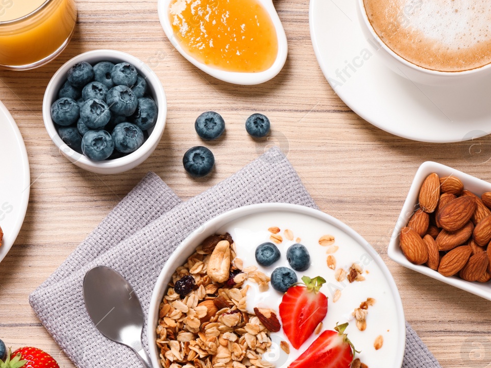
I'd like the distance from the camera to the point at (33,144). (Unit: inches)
21.1

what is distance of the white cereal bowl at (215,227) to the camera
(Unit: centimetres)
47.6

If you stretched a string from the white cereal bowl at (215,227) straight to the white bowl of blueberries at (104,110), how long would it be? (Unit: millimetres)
93

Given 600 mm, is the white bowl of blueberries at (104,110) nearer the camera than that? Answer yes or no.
Yes.

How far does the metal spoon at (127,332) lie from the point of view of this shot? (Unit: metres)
0.511

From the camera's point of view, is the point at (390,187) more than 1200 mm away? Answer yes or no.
No.

